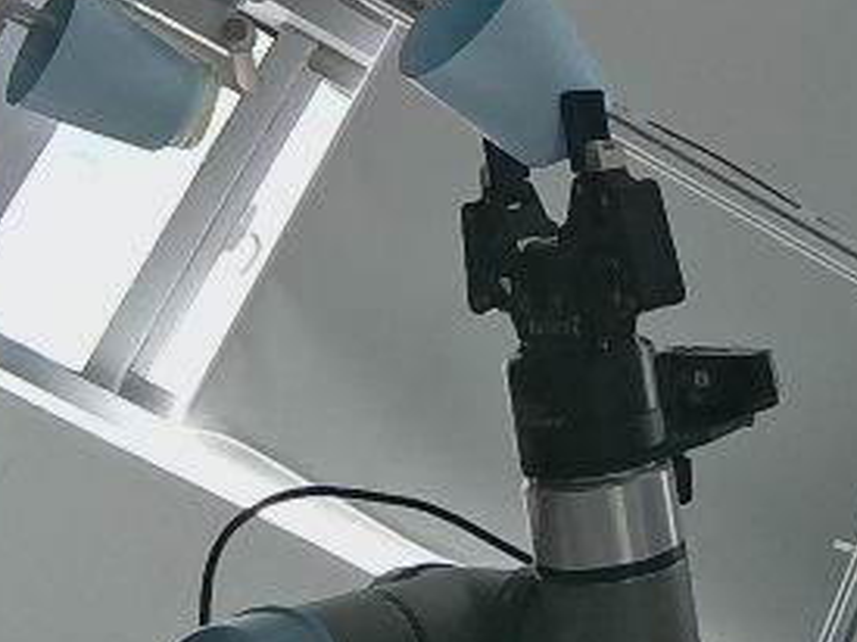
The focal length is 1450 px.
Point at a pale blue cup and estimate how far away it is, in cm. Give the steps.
Location: (493, 48)
Edges: (468, 116), (555, 2)
Apparent span = √((555 − 468)² + (116 − 2)²) = 143 px
Physical span ≈ 7.0 cm
Depth = focal length × physical span ÷ apparent span = 1450 × 7.0 ÷ 143 = 71.0 cm
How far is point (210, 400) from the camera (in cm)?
251.9
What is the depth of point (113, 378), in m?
2.658
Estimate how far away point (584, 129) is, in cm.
71.0
